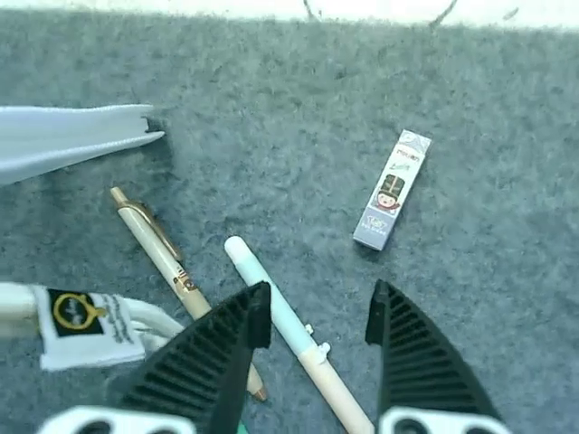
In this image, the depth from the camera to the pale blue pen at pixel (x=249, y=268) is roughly 21.5 cm.
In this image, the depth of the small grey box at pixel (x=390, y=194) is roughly 20.1 cm.
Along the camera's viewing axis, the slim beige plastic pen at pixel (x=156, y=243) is 22.7 cm out.
